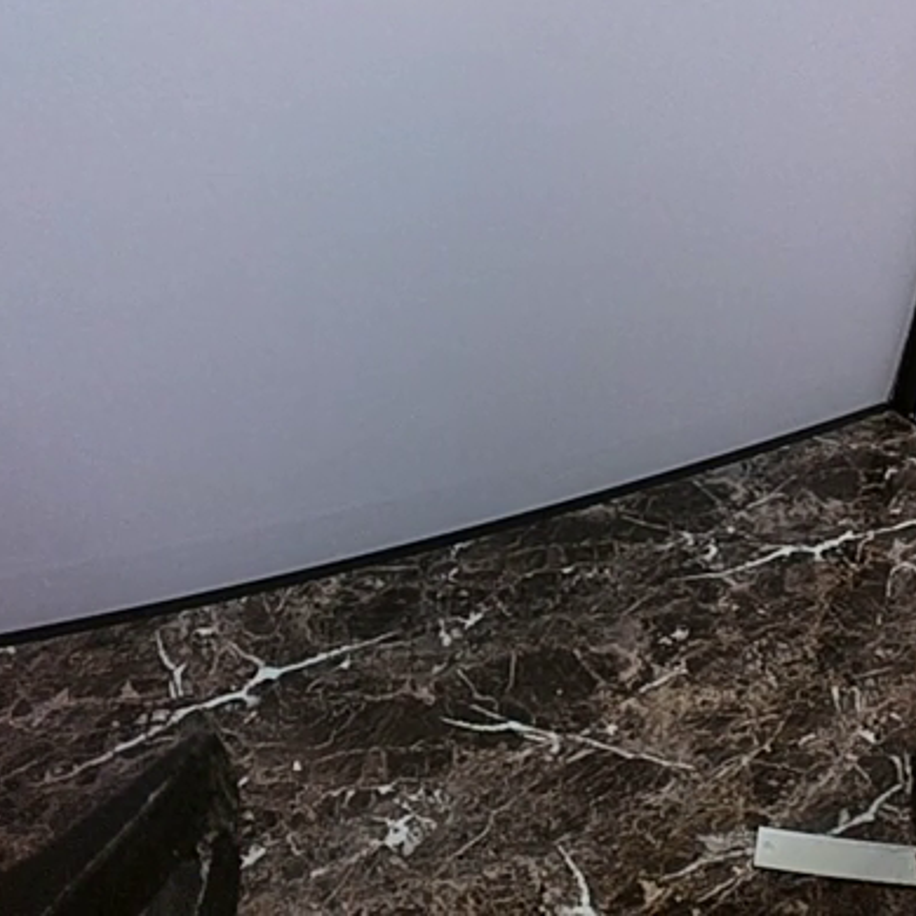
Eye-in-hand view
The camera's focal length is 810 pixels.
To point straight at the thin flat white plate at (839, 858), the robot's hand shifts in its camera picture down.
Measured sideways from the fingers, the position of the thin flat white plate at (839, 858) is 167mm to the right.
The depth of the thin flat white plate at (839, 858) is 408mm.
